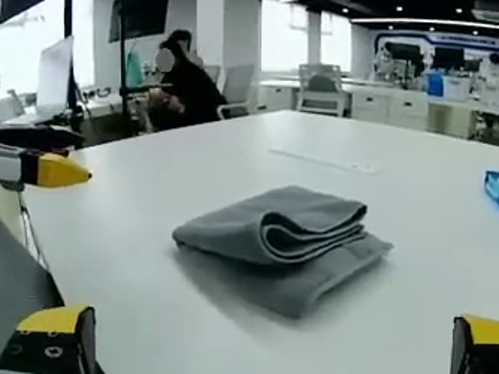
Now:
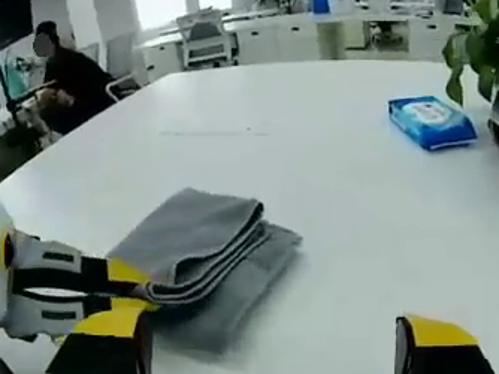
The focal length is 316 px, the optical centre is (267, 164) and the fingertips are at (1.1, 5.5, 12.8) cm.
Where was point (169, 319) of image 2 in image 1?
[255, 274]
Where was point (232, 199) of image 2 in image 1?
[337, 199]
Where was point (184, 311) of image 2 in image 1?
[277, 270]
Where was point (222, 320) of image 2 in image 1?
[308, 288]
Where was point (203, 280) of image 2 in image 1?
[301, 245]
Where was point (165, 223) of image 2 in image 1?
[270, 204]
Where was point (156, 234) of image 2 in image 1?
[260, 209]
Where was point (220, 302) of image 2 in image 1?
[311, 273]
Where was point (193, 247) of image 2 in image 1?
[299, 224]
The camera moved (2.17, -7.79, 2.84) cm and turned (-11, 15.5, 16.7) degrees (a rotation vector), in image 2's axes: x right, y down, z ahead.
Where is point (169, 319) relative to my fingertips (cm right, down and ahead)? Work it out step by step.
Match in image 1: (255, 274)
Lens distortion: too large to triangulate
Depth ≈ 25.6 cm
Right of the camera ≈ -9.0 cm
Down from the camera ≈ 14.3 cm
Offset = (right, down, depth) - fingertips = (-9.0, 14.3, 25.6) - (1.1, 5.5, 12.8) = (-10.1, 8.8, 12.8) cm
Would closing now pinch that exact spot? no
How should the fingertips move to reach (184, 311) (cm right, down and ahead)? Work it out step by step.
Match in image 1: (277, 270)
Lens distortion: too large to triangulate
Depth ≈ 25.3 cm
Right of the camera ≈ -7.4 cm
Down from the camera ≈ 13.1 cm
Offset = (right, down, depth) - fingertips = (-7.4, 13.1, 25.3) - (1.1, 5.5, 12.8) = (-8.5, 7.6, 12.5) cm
Would closing now pinch that exact spot? no
